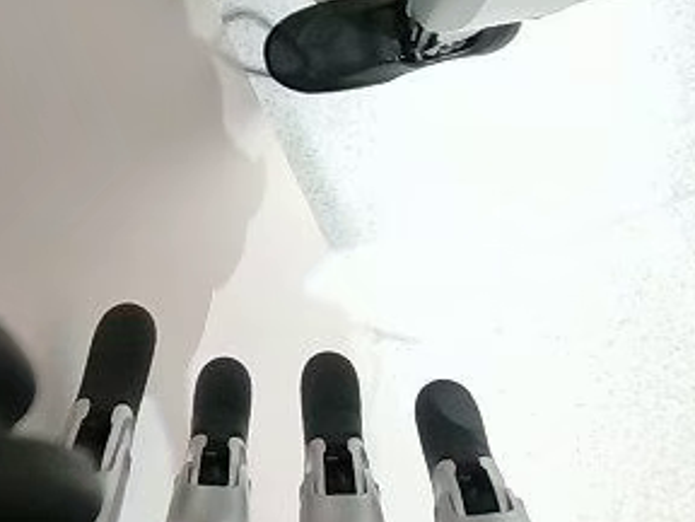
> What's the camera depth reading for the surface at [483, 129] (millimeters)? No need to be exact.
Approximately 589 mm.
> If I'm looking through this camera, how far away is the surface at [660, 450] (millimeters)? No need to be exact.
Approximately 657 mm.
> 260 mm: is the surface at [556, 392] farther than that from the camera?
Yes.
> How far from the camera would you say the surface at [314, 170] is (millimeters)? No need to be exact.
Approximately 588 mm.
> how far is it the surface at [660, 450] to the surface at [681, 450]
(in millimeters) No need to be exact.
Approximately 17 mm.
